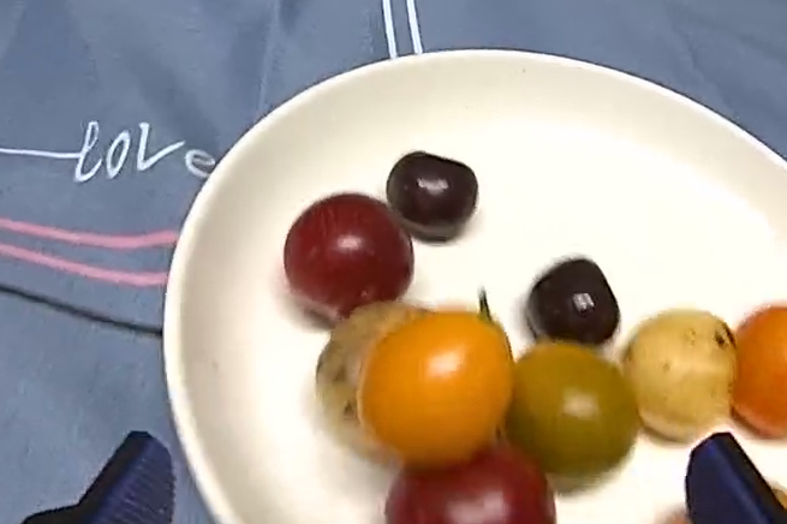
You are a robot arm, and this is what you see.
**After the orange fruit at pixel (434, 385) and the pale yellow spotted fruit at pixel (680, 373) trade places, the orange fruit at pixel (434, 385) ends up on which side of where it started in the image, left or right?**
Right

**Moving the pale yellow spotted fruit at pixel (680, 373) the greatest distance sideways to touch a side border, which border, right or left, would it touch?**
Left

